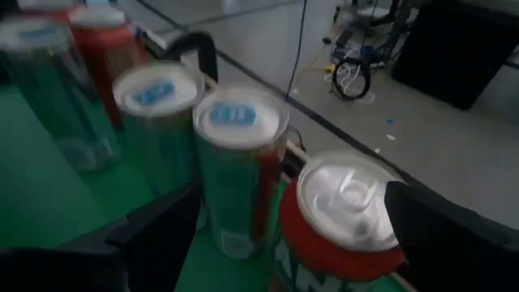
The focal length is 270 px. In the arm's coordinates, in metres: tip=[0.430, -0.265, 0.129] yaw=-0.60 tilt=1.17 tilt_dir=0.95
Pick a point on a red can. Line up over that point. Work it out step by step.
Red can: pixel (345, 219)
Spot straight below the gripper: (283, 215)
Error right in the image ~ 0.026 m
Error up in the image ~ -0.005 m
Image right, in the arm's axes = (cos(yaw), sin(yaw)) = (cos(-0.60), sin(-0.60)) = (0.825, -0.565)
Image up, in the arm's axes = (-sin(yaw), cos(yaw)) = (0.565, 0.825)
Move = error right * image right + error up * image up = 0.026 * (0.825, -0.565) + (-0.005) * (0.565, 0.825) = (0.019, -0.019) m
New position = tip + move = (0.430, -0.265) + (0.019, -0.019) = (0.449, -0.284) m
Length of the move = sqrt(0.019**2 + (-0.019)**2) = 0.027 m
Lined up to begin with (within 0.02 m)? 0.027 >= 0.02, so no
